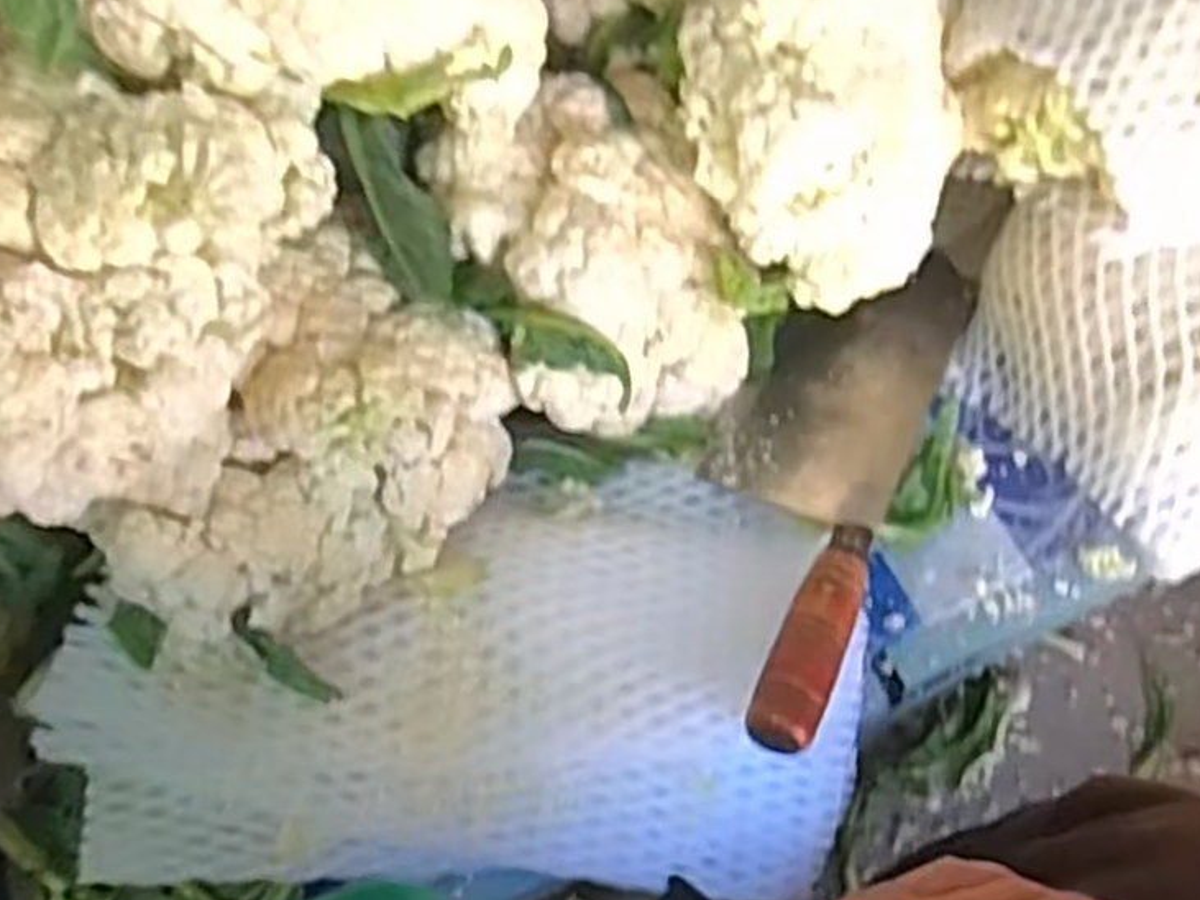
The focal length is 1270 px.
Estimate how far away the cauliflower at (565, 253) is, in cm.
54.3
